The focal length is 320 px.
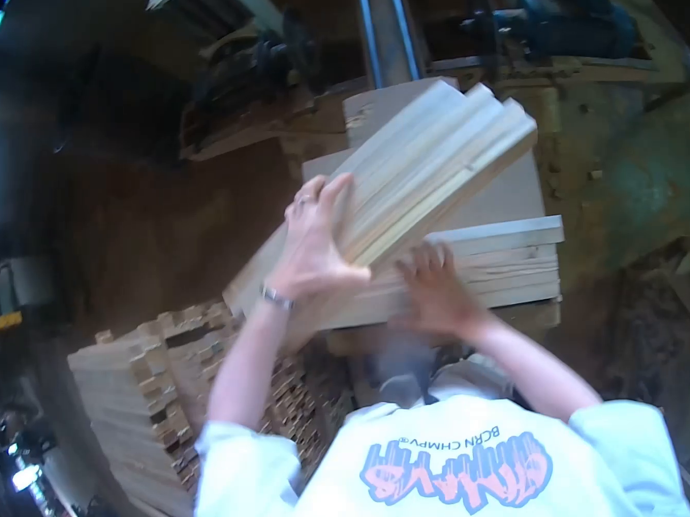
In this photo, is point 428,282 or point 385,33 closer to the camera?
point 428,282

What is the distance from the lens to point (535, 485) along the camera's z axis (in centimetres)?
18.6

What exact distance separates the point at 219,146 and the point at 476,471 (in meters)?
1.327

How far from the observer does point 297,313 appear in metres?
0.411

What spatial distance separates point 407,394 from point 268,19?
3.227 feet

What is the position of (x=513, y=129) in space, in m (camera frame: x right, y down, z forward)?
(0.186, -0.155, 0.307)

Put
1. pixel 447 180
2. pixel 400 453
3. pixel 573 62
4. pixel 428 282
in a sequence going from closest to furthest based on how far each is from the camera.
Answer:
1. pixel 400 453
2. pixel 447 180
3. pixel 428 282
4. pixel 573 62

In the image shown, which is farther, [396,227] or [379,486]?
[396,227]

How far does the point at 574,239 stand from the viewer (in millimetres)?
1095

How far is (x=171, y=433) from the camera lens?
1.702 ft

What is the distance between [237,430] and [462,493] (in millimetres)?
266

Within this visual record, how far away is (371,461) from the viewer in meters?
0.282

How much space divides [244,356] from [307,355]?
2.568ft

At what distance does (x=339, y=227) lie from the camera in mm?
401

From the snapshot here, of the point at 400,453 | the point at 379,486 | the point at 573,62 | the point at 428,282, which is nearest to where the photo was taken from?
the point at 379,486

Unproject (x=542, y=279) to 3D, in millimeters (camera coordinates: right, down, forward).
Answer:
(325, 30, 452)

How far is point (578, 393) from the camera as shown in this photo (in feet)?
0.950

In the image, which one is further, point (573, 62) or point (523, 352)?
point (573, 62)

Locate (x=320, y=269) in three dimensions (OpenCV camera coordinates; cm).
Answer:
(-2.9, 1.3, 37.0)

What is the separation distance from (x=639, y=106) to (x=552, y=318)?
136.7 centimetres

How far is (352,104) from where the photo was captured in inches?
24.40

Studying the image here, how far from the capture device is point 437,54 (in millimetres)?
859

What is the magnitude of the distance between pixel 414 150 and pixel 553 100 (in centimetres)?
104.2
